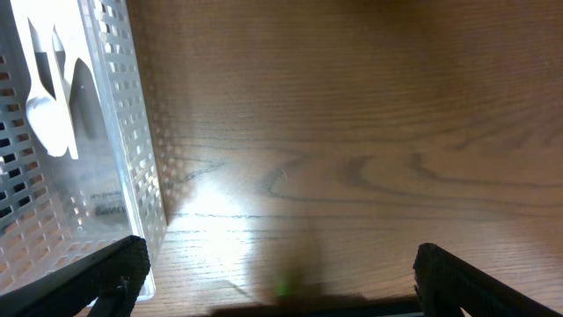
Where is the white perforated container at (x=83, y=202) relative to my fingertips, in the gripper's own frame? 20.4 cm to the left, 9.3 cm down and 17.4 cm forward
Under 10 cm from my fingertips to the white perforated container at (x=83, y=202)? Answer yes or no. No
